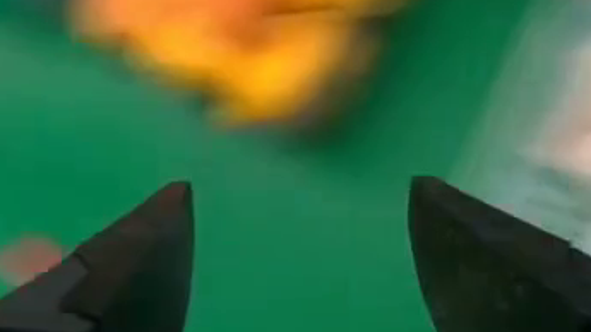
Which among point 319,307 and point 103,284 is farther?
point 319,307

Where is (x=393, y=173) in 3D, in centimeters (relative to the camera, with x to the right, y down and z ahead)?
(5.1, 0.3, 30.5)

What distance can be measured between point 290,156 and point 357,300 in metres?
0.087

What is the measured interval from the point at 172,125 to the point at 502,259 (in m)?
0.306

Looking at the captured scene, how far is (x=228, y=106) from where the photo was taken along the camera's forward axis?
0.297 m

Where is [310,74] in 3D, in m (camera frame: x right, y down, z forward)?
(0.007, -0.045, 0.274)

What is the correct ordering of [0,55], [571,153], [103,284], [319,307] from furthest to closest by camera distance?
[0,55]
[319,307]
[571,153]
[103,284]

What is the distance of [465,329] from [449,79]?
0.230 metres

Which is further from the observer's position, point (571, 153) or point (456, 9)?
point (456, 9)

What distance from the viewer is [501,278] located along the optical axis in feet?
0.256

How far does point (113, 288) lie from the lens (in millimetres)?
64

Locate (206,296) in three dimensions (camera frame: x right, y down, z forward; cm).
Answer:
(-5.3, 7.6, 33.0)

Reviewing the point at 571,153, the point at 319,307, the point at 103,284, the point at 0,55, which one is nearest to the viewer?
the point at 103,284

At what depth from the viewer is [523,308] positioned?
0.074m

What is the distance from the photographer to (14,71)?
427mm

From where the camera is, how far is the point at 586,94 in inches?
10.30

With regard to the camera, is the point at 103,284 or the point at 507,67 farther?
the point at 507,67

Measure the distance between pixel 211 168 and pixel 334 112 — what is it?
0.086 metres

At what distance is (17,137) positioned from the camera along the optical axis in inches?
16.14

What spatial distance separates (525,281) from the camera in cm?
7.3

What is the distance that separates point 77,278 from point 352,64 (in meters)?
0.251

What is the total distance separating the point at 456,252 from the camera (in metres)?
0.090

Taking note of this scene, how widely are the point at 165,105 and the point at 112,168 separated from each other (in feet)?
0.188
